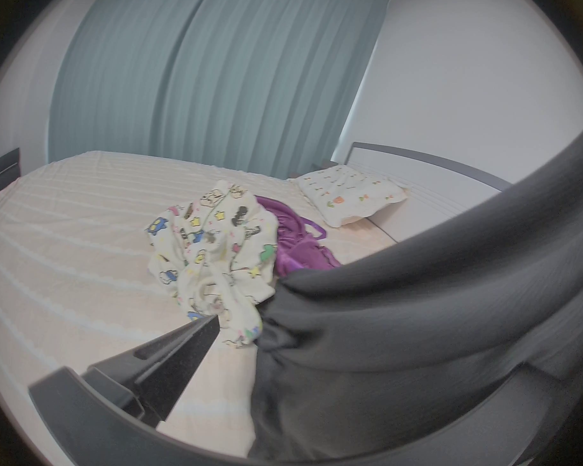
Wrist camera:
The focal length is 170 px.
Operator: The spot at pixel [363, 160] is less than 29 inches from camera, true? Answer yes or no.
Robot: no
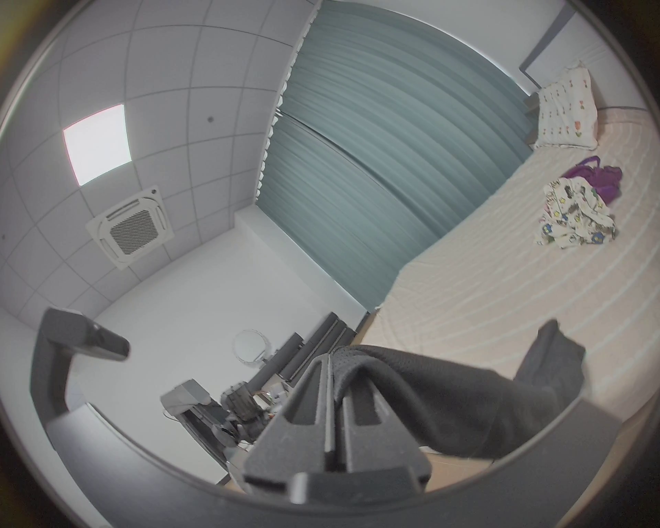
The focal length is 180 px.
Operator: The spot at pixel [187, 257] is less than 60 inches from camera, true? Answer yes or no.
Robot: no
